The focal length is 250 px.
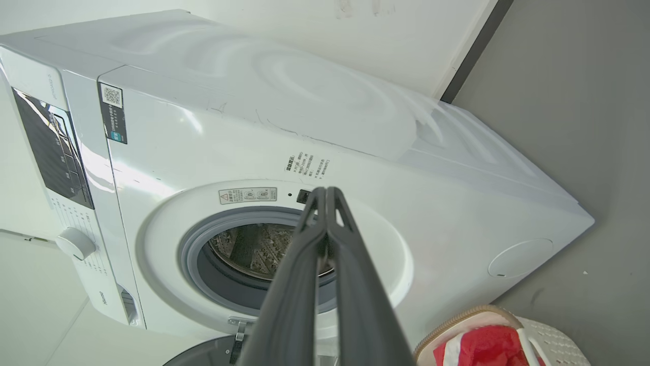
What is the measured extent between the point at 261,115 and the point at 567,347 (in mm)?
565

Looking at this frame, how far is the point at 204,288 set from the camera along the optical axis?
1.623 ft

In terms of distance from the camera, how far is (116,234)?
1.229 ft

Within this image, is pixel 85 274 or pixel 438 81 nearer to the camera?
pixel 85 274

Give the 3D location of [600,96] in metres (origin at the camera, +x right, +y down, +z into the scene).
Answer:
(0.515, -0.156, 0.435)

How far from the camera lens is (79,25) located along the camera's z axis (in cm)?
32.0

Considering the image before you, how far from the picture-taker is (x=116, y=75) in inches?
9.99

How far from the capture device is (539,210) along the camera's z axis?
36.2cm

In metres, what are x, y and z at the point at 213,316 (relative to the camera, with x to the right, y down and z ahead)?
(-0.256, 0.314, 0.567)

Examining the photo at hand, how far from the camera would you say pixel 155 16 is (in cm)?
48.8

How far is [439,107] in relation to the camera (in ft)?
2.329

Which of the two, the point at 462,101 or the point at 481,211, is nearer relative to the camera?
the point at 481,211

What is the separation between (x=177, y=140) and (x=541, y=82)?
0.754m

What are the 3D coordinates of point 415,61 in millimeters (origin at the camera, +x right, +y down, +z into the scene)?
(298, -387, 807)

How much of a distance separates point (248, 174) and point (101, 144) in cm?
17.1

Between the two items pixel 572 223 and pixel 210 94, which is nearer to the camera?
pixel 210 94

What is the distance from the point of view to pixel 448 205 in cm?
34.7

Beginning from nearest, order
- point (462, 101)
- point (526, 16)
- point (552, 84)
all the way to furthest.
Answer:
1. point (552, 84)
2. point (526, 16)
3. point (462, 101)

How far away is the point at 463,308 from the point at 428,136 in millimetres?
381

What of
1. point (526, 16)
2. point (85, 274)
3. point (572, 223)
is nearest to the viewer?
point (572, 223)

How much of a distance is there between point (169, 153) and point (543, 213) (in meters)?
0.523

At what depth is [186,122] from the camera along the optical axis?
0.268 metres

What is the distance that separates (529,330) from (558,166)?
330 millimetres
